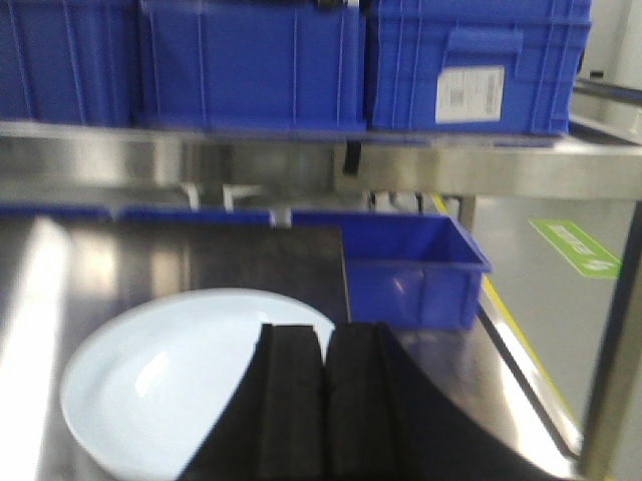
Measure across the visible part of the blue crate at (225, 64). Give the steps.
Actual span ≈ 30.2 cm
Edges: (142, 63), (362, 66)
Span in pixels = √((362 − 142)² + (66 − 63)²) = 220 px
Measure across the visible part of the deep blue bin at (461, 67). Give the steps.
Actual span ≈ 28.8 cm
Edges: (368, 67), (577, 67)
Span in pixels = 577 − 368 = 209 px
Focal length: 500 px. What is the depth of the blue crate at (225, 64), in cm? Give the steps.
Distance = focal length × actual span / span in pixels = 500 × 30.2 / 220 = 68.6 cm
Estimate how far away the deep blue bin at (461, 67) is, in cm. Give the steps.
Distance = focal length × actual span / span in pixels = 500 × 28.8 / 209 = 68.9 cm
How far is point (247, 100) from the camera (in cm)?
70.0
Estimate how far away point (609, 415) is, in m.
0.738
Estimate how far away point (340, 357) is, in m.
0.103
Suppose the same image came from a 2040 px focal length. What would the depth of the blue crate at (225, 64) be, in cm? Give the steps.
Distance = focal length × actual span / span in pixels = 2040 × 30.2 / 220 = 280.0 cm
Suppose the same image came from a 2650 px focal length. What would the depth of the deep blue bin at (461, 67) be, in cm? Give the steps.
Distance = focal length × actual span / span in pixels = 2650 × 28.8 / 209 = 365.2 cm
